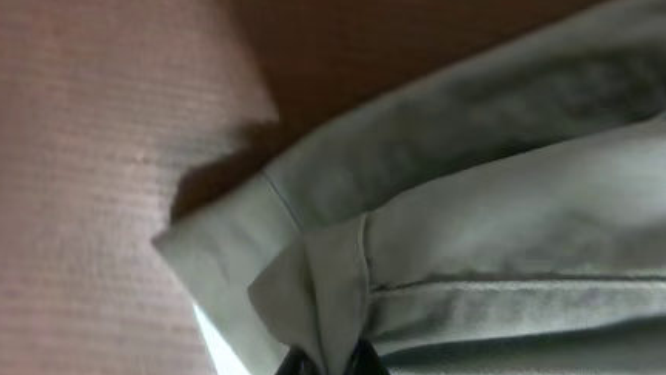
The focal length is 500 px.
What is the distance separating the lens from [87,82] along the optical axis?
0.476ft

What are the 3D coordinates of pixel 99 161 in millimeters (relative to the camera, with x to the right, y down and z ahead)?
(-71, -8, 153)

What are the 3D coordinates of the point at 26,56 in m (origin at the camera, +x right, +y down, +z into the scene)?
(-0.087, -0.037, 0.141)

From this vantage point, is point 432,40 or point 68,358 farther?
point 68,358

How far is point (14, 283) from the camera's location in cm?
16.3

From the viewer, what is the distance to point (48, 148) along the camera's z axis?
0.492 ft

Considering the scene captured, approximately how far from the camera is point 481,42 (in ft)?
0.500

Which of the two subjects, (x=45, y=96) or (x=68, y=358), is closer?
(x=45, y=96)

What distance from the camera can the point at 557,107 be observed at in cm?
15.9

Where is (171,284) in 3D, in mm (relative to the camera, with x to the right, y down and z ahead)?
(-54, 33, 168)

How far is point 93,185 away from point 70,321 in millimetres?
50

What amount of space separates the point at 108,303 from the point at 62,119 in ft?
0.206

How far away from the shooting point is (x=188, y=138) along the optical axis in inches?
6.02

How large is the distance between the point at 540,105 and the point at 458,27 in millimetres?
37

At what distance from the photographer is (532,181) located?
15.9 cm

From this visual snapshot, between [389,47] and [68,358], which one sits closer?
[389,47]

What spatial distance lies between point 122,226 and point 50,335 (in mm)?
49

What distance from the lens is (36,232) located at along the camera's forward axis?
0.518 feet

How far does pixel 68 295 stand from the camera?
166mm

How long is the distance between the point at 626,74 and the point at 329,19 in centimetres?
9.5
